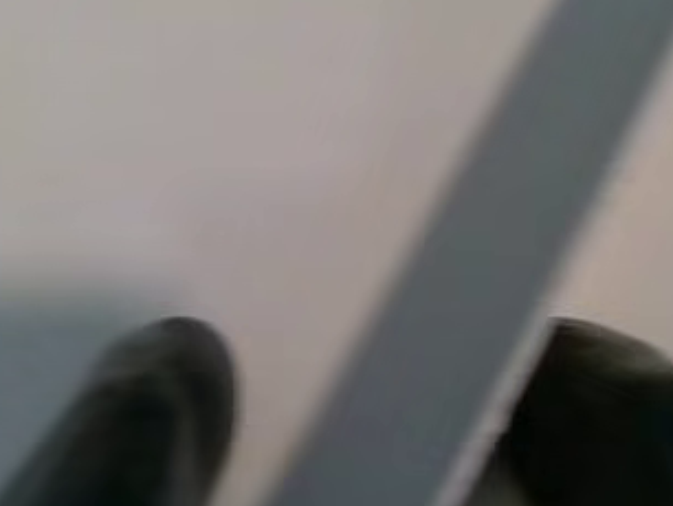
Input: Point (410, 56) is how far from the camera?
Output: Looks like 13.9 cm.
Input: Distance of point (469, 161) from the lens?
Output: Point (469, 161) sits about 12.5 cm away.
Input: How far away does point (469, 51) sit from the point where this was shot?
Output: Somewhere near 13.6 cm.
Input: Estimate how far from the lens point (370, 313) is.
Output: Close to 11.6 cm.
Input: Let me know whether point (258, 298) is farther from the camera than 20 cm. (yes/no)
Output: no
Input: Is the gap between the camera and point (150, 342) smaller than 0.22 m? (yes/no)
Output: yes
